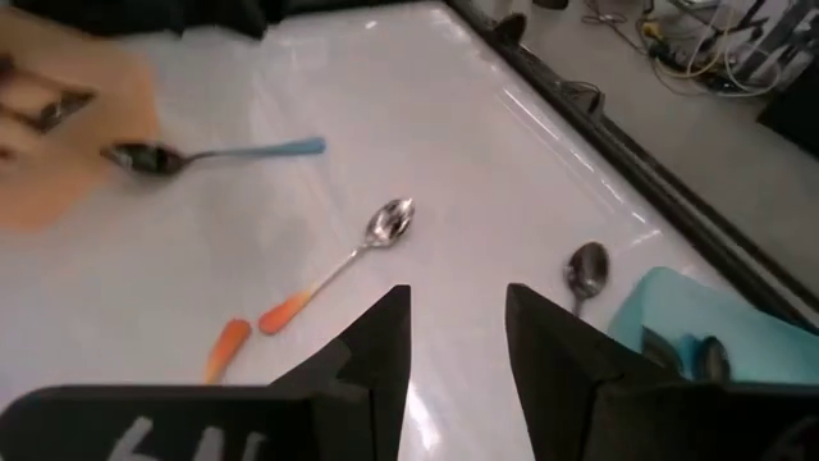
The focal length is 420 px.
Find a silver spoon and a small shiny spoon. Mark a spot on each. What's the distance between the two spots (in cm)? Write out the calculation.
Silver spoon: pixel (390, 222), depth ≈ 38.9 cm
Small shiny spoon: pixel (149, 159), depth ≈ 38.7 cm
Offset in the image plane ≈ 23.5 cm
Depth offset = 38.9 − 38.7 = 0.2 cm
Total distance = √(offset in the image plane² + depth offset²) = √(23.5² + 0.2²) = 23.5 cm
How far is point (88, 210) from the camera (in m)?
0.371
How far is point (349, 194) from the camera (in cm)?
41.8
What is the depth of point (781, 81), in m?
2.178
